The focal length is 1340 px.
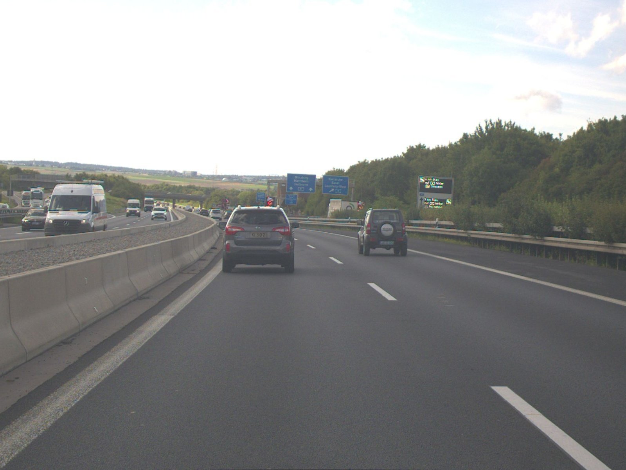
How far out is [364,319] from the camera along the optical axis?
1916 centimetres

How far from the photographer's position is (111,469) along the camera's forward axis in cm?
806

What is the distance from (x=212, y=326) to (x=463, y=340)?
3698 millimetres

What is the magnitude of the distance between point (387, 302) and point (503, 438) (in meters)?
13.9

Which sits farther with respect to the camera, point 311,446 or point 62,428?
point 62,428

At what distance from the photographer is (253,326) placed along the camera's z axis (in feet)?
59.7

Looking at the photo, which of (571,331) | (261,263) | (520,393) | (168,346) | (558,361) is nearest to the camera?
(520,393)

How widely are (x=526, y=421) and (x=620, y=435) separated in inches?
32.8

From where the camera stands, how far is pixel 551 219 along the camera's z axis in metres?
49.6

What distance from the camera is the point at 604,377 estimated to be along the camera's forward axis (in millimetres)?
12540

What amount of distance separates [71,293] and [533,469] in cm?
957

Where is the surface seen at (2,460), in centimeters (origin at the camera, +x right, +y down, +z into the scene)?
(-192, 138, 827)

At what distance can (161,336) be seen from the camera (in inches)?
655

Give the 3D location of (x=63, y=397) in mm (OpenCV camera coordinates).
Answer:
(-2058, 1329, 11054)

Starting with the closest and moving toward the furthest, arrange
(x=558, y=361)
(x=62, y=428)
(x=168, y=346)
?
(x=62, y=428), (x=558, y=361), (x=168, y=346)

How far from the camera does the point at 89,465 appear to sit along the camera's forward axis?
8.18 meters

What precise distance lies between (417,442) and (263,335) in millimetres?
7915

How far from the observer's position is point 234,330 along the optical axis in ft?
57.3

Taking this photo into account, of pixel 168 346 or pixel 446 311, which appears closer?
pixel 168 346

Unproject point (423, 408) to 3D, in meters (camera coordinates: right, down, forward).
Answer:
(0.87, 1.36, 10.58)

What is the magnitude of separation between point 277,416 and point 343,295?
14724 mm

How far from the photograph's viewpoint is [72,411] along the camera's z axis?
33.9 ft

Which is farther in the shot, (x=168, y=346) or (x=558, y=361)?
(x=168, y=346)
